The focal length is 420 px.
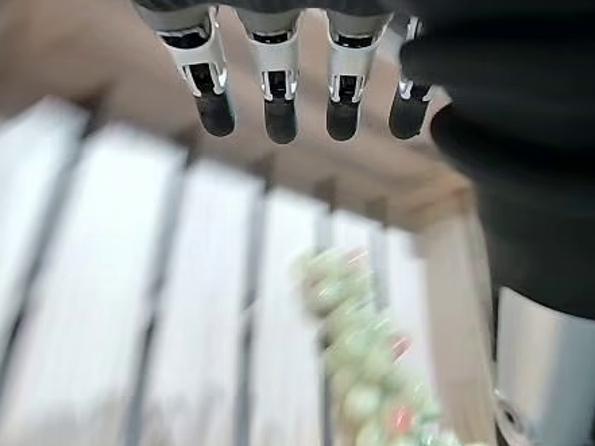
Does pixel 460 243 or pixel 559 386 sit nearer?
pixel 559 386

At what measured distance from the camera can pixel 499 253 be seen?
0.067 metres

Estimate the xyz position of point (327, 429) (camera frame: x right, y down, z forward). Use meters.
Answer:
(0.023, 0.160, 0.326)

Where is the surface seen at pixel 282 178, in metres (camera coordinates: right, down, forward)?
(-0.014, -0.041, 0.390)

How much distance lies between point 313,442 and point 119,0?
0.338 metres

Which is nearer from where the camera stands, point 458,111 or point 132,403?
point 458,111

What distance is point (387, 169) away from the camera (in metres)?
0.450

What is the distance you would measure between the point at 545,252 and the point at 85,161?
30.1 cm

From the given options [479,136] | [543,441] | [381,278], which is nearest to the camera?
[479,136]

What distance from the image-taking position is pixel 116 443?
0.826ft

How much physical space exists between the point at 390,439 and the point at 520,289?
28.2 cm

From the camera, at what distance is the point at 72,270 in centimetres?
26.9

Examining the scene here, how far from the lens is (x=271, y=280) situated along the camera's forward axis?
34.4 centimetres

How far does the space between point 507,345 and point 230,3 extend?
3.21 inches

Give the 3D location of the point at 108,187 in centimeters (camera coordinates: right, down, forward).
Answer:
(-13.1, -2.4, 29.9)

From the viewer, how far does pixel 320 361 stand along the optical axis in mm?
342

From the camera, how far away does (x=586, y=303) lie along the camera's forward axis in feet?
0.198

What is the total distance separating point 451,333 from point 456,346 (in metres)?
0.014

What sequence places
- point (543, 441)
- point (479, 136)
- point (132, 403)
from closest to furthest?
point (479, 136)
point (543, 441)
point (132, 403)

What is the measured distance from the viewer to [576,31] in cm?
4.4

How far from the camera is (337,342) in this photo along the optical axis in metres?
0.349

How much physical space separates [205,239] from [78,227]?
85 mm

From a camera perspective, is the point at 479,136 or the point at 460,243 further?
the point at 460,243
